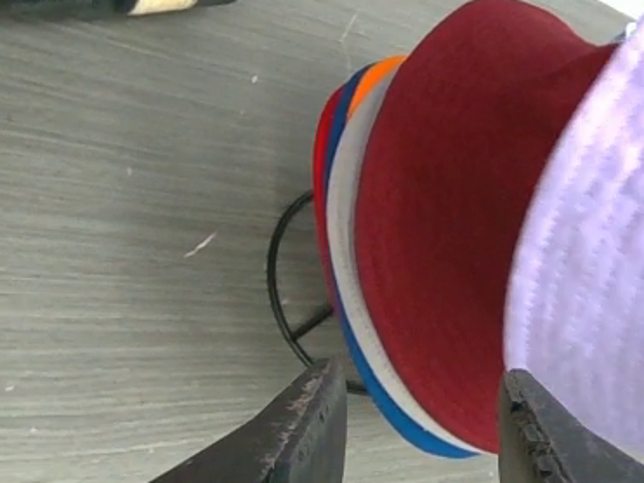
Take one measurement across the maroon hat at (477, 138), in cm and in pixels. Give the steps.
Actual size ≈ 20.0 cm
Endpoints: (405, 385), (518, 1)
Apparent size = sqrt((518 - 405)^2 + (385 - 1)^2) = 400 px
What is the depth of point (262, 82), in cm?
48.5
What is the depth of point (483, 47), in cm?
34.9
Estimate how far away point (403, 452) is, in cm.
49.2
